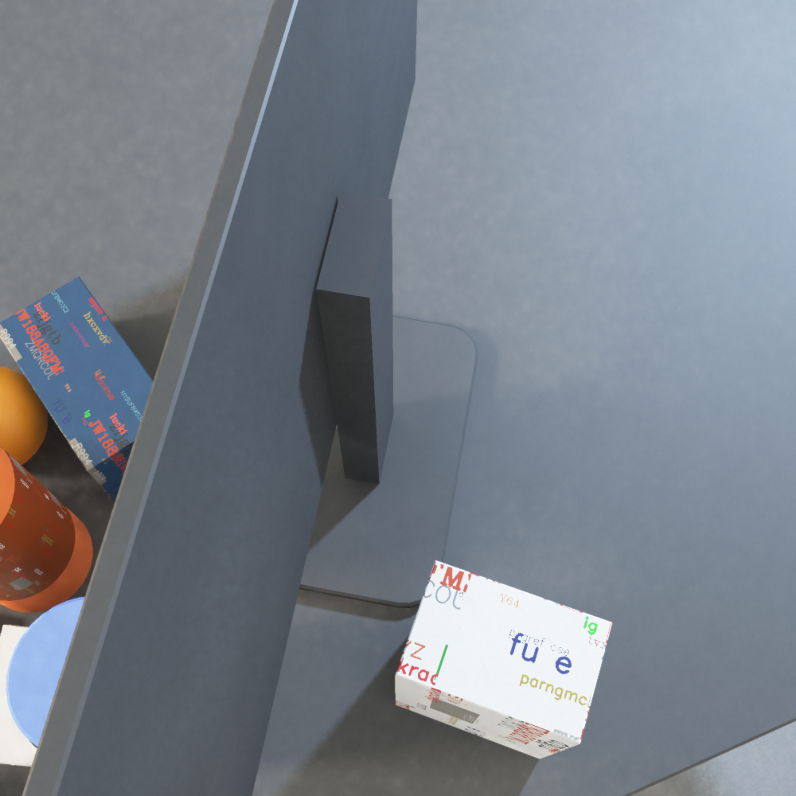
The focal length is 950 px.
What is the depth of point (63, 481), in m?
0.694
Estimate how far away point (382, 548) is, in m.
0.665
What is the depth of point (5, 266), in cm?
76.7
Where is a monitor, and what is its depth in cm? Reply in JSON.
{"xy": [267, 429], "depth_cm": 38.9}
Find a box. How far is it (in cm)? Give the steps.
Position in the image: (501, 662)
Edge pixels: (410, 632), (591, 696)
Span in the image = sqrt((591 - 410)^2 + (696 - 632)^2) = 192 px
Physical span: about 9.9 cm
Depth = focal length * physical span / span in the image = 950 * 9.9 / 192 = 49.0 cm
